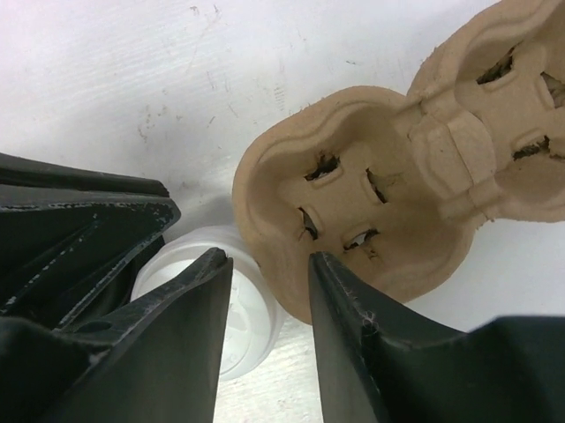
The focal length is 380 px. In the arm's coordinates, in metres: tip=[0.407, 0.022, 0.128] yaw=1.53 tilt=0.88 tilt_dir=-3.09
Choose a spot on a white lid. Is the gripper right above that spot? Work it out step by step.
White lid: at (255, 316)
Where the gripper would land: (280, 246)
Offset right in the picture ≈ -0.013 m
Offset up in the picture ≈ -0.039 m
Picture right, in the arm's axes = (cos(yaw), sin(yaw)) = (cos(1.53), sin(1.53)) = (0.041, 0.999)
Picture up, in the arm's axes = (-sin(yaw), cos(yaw)) = (-0.999, 0.041)
Move = offset right × picture right + offset up × picture up = -0.013 × (0.041, 0.999) + (-0.039) × (-0.999, 0.041) = (0.038, -0.015) m
Goal = tip + move = (0.407, 0.022) + (0.038, -0.015) = (0.445, 0.007) m
Length of the move = √(0.038² + (-0.015)²) = 0.041 m
Lined up (within 0.02 m)? 0.041 ≥ 0.02, so no
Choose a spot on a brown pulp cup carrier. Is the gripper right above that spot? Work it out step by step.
Brown pulp cup carrier: at (375, 178)
Where the gripper would land: (280, 246)
Offset right in the picture ≈ 0.052 m
Offset up in the picture ≈ 0.037 m
Picture right, in the arm's axes = (cos(yaw), sin(yaw)) = (cos(1.53), sin(1.53)) = (0.041, 0.999)
Picture up, in the arm's axes = (-sin(yaw), cos(yaw)) = (-0.999, 0.041)
Move = offset right × picture right + offset up × picture up = 0.052 × (0.041, 0.999) + 0.037 × (-0.999, 0.041) = (-0.035, 0.053) m
Goal = tip + move = (0.407, 0.022) + (-0.035, 0.053) = (0.372, 0.075) m
Length of the move = √((-0.035)² + 0.053²) = 0.064 m
Lined up (within 0.02 m)? 0.064 ≥ 0.02, so no
